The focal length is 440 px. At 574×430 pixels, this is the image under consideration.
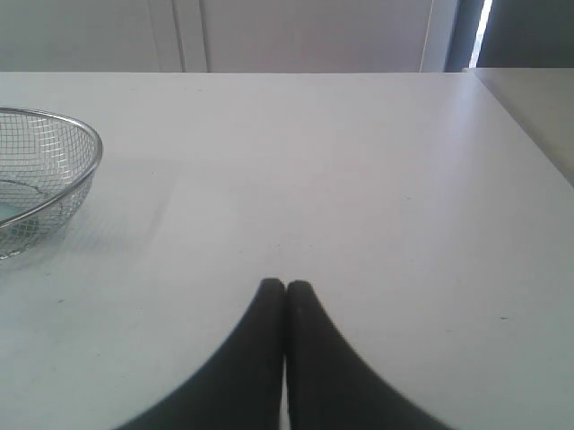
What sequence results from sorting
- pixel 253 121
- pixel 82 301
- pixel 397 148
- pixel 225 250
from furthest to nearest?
pixel 253 121
pixel 397 148
pixel 225 250
pixel 82 301

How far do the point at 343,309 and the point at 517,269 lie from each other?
141 mm

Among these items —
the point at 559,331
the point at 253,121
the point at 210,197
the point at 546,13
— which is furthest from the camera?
the point at 546,13

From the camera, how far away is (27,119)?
452 mm

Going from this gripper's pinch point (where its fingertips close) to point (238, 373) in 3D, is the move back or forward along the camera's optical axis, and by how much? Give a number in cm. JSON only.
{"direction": "back", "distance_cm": 4.6}

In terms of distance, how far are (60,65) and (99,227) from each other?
859 mm

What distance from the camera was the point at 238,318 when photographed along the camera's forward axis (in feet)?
1.028

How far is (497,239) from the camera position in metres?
0.372

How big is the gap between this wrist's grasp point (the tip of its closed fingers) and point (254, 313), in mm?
25

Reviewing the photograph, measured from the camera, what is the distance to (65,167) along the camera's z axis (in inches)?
17.29

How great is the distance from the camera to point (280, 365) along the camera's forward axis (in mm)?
89

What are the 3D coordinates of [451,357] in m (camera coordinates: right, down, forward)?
(0.105, 0.102, 0.283)

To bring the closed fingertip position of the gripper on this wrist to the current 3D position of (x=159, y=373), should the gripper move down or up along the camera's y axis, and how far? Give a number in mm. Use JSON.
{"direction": "down", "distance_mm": 79}

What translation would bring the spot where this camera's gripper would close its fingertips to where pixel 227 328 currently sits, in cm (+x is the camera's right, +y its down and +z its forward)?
(-4.0, 5.9, 18.6)

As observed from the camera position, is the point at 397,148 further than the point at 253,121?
No

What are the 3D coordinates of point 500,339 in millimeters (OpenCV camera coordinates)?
(141, 94, 293)

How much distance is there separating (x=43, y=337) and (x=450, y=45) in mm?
1023

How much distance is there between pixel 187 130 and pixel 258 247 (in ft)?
0.791

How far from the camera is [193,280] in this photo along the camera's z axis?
13.55 inches

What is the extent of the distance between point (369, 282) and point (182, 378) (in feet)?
0.487

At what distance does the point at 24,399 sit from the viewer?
0.269 meters

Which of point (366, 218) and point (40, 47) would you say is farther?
point (40, 47)

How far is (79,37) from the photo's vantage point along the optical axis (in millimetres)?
1048

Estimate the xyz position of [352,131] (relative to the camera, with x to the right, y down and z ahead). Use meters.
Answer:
(0.080, -0.080, 0.537)

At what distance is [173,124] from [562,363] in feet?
1.540

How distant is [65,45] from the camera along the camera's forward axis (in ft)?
3.477

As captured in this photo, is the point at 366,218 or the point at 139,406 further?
the point at 366,218
